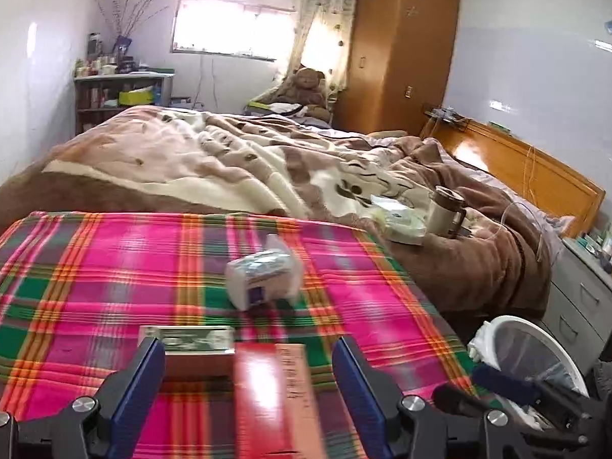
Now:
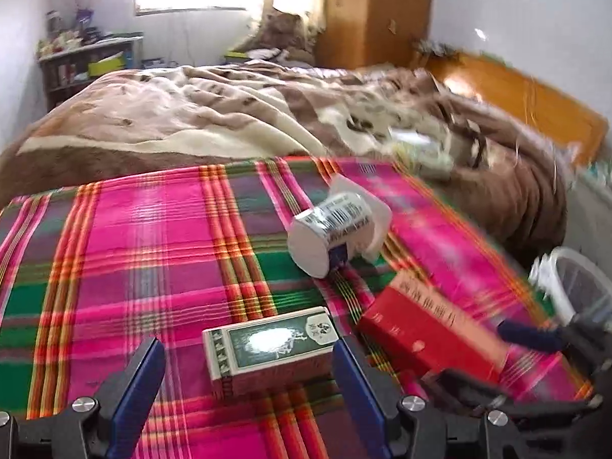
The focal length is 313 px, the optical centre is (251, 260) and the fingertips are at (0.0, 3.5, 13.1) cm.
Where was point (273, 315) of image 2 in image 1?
[190, 325]
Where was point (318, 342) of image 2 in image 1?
[214, 347]
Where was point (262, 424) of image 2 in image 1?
[169, 399]
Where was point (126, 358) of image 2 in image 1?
[93, 338]
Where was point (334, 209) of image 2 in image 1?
[261, 260]
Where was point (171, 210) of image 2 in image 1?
[151, 245]
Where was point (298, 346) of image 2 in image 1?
[200, 346]
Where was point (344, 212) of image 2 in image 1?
[266, 263]
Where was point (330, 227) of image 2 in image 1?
[252, 272]
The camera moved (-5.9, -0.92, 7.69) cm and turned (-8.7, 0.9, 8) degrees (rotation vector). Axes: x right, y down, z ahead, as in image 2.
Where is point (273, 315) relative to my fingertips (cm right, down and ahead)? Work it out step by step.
Same point in image 1: (190, 325)
Lens distortion: small
With the camera's turn undone = (190, 325) rotated by (8.7, -0.9, -8) degrees = (192, 285)
Parallax in x = 192 - 273 = -81 px
Pixels from centre = 192 - 251 = -59 px
Depth = (focal length · move right - pixels from centre · move ahead) / parallax = (313 · (-5.9) - (-59) · 7.69) / (-81) = (-1846.7 - (-453.71)) / (-81) = -1392.99 / (-81) = 17.2 cm
Right of the camera = (x - centre x) · depth / focal length = (273 - 251) · 17.2 / 313 = 1.2 cm
Down from the camera = (y - centre y) · depth / focal length = (315 - 260) · 17.2 / 313 = 3.0 cm
Offset = (right, down, depth) - fingertips = (1.2, 3.0, 17.2) - (0.0, 3.5, 13.1) = (1.2, -0.5, 4.1) cm
Between the fingers? no
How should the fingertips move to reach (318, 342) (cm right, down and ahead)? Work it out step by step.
Same point in image 1: (214, 347)
Lens distortion: small
With the camera's turn undone = (214, 347) rotated by (8.7, -0.9, -8) degrees = (219, 302)
Parallax in x = 219 - 318 = -99 px
Pixels from centre = 219 - 251 = -32 px
Depth = (focal length · move right - pixels from centre · move ahead) / parallax = (313 · (-5.9) - (-32) · 7.69) / (-99) = (-1846.7 - (-246.08)) / (-99) = -1600.62 / (-99) = 16.2 cm
Right of the camera ≈ 3.6 cm
Down from the camera ≈ 4.4 cm
Offset = (right, down, depth) - fingertips = (3.6, 4.4, 16.2) - (0.0, 3.5, 13.1) = (3.6, 0.9, 3.1) cm
Between the fingers? no
